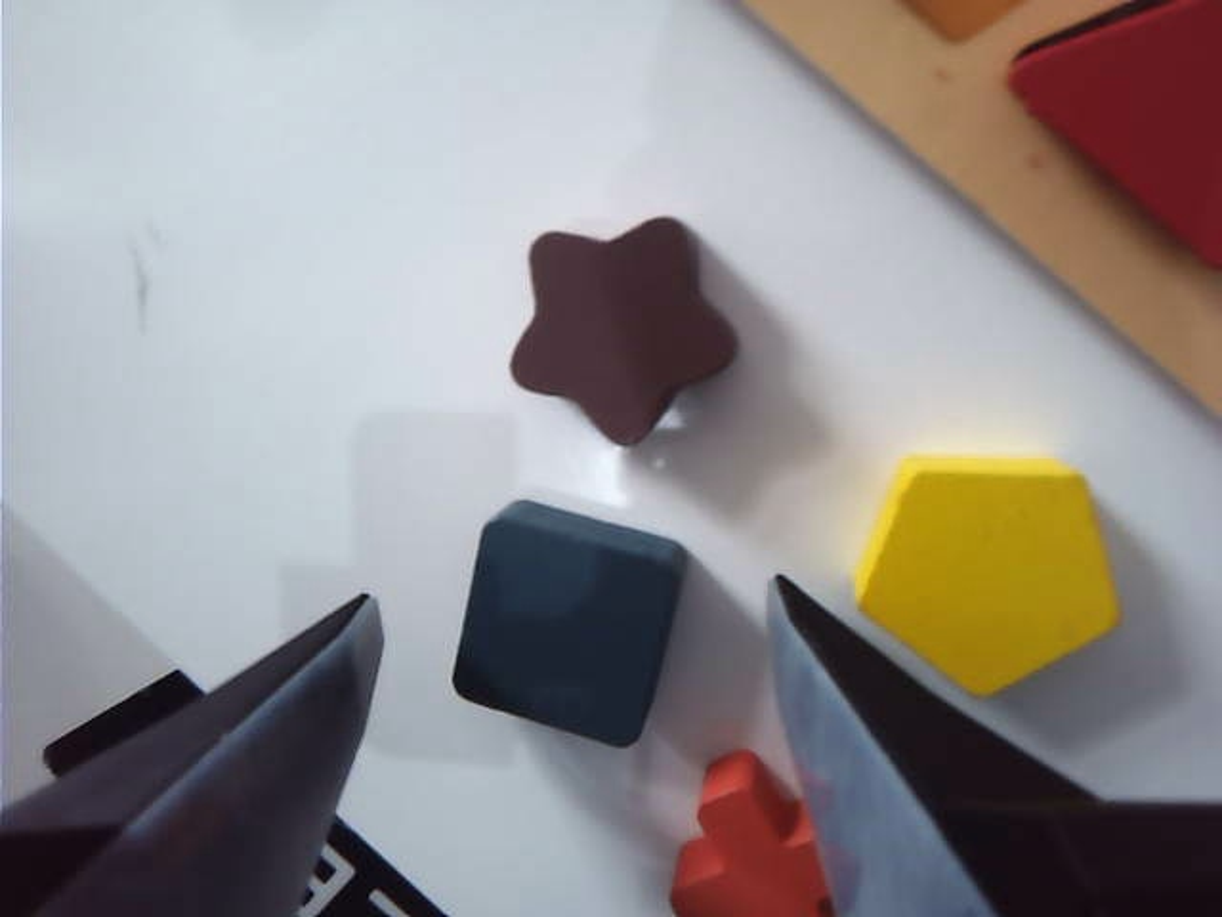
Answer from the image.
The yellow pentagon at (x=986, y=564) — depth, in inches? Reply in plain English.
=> The distance between the lens and the yellow pentagon at (x=986, y=564) is 4.9 inches.
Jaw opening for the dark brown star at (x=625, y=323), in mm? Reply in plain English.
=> Side to side, the width of the dark brown star at (x=625, y=323) is about 32 millimeters.
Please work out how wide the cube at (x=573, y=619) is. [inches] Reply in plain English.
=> From the image, the width of the cube at (x=573, y=619) is estimated at 1.3 inches.
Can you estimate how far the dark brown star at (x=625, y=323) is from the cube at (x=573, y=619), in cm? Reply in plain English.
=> distance from the cube at (x=573, y=619) to the dark brown star at (x=625, y=323) is roughly 4.8 centimeters
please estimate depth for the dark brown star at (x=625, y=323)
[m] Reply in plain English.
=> The estimated depth of the dark brown star at (x=625, y=323) from the camera is 0.130 meters.
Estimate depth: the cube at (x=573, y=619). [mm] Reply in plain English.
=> The estimated depth of the cube at (x=573, y=619) from the camera is 140 millimeters.
